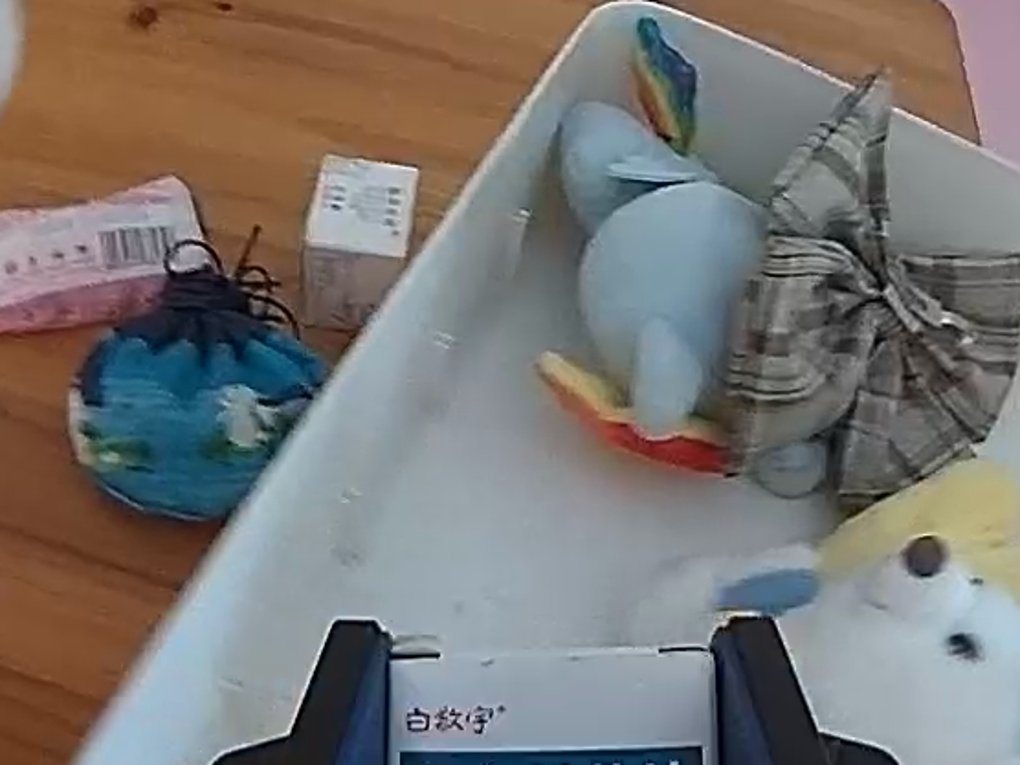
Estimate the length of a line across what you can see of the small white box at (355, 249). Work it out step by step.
Real span: about 5.5 cm
Opposite edges: (344, 331), (368, 160)
Span in pixels = sqrt((368 - 344)^2 + (331 - 160)^2) = 173 px
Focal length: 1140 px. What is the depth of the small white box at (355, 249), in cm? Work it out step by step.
Depth = focal length * real span / span in pixels = 1140 * 5.5 / 173 = 36.2 cm
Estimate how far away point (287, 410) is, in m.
0.30
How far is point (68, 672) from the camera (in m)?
0.28
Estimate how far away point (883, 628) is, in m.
0.24
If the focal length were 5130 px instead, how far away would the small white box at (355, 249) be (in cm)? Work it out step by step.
Depth = focal length * real span / span in pixels = 5130 * 5.5 / 173 = 163.1 cm
